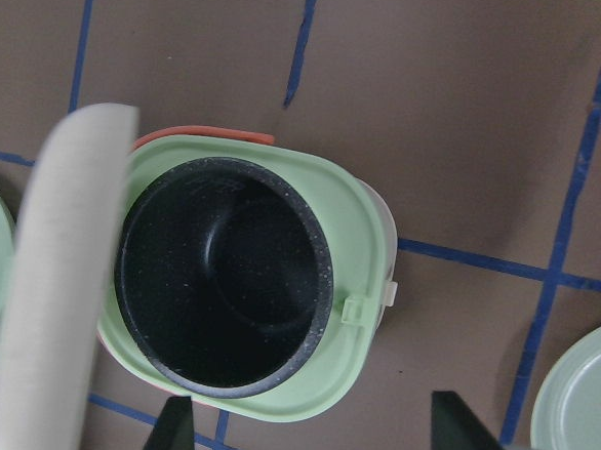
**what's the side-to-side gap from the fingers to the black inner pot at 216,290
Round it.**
6 cm left.

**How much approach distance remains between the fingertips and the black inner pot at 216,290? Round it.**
23 cm.

